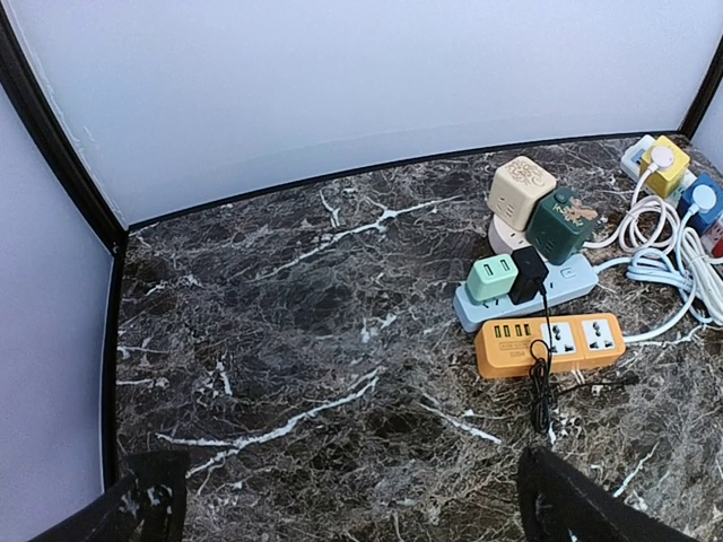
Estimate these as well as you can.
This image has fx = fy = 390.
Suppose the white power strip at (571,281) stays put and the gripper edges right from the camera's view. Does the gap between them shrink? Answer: yes
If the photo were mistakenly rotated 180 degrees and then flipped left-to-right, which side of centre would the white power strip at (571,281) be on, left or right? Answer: right
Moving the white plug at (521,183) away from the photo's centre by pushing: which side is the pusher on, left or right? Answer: left
